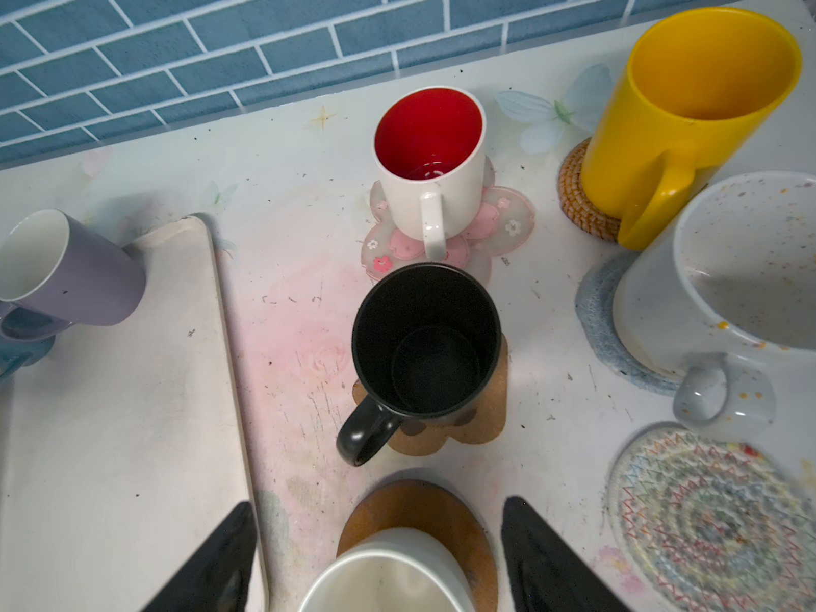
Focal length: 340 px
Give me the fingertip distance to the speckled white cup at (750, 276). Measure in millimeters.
287
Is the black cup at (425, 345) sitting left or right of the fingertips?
right
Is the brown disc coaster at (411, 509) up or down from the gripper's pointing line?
down
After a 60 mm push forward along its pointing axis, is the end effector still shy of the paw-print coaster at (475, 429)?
yes
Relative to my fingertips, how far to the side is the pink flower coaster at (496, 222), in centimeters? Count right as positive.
11
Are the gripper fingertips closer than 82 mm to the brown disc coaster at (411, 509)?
no
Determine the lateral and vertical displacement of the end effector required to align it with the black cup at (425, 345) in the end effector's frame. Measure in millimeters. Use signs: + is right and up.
[43, -57]
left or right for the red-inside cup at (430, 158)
right
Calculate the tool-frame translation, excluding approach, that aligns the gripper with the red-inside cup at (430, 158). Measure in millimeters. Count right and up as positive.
[52, 68]
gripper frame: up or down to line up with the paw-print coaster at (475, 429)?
down
